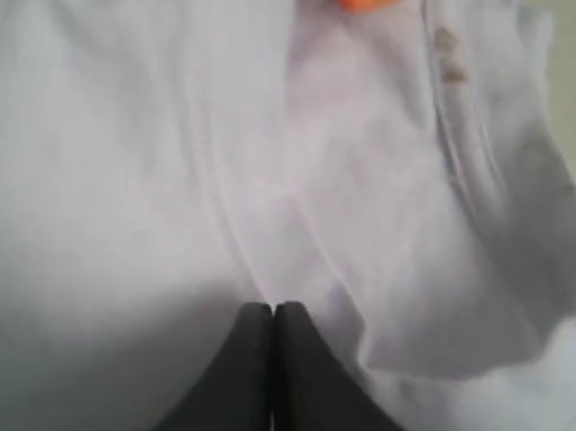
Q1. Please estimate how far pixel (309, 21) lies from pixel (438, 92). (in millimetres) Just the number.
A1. 50

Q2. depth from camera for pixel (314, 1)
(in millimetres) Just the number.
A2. 190

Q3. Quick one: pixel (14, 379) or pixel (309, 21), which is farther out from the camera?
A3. pixel (309, 21)

